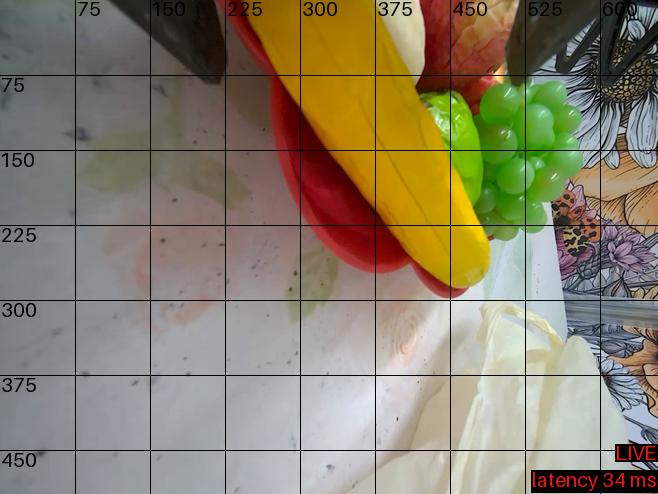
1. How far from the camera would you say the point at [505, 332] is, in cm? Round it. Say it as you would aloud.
Seventeen centimetres.
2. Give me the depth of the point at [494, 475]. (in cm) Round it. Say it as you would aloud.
Ten centimetres.
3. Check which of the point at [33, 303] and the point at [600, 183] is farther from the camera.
The point at [600, 183].
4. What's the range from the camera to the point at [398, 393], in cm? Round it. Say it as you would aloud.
Twenty centimetres.
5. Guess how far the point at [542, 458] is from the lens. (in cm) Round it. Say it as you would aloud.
Eleven centimetres.
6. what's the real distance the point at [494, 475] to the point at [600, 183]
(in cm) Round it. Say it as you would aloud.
Sixty-seven centimetres.
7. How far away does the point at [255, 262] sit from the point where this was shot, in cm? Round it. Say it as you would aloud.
Fourteen centimetres.
